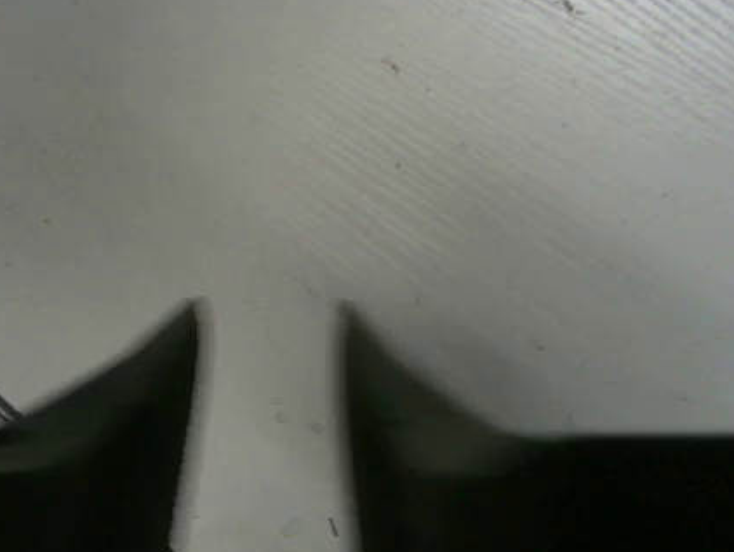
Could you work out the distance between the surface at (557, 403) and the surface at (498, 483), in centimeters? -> 23.1 cm.
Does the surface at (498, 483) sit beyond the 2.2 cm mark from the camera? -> Yes.
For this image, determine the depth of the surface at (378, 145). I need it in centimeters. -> 25.6 cm.
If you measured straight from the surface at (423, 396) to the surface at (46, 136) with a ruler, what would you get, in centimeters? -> 26.2 cm.
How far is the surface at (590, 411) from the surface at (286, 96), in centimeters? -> 16.3 cm.
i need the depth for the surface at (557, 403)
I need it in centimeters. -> 26.1 cm.
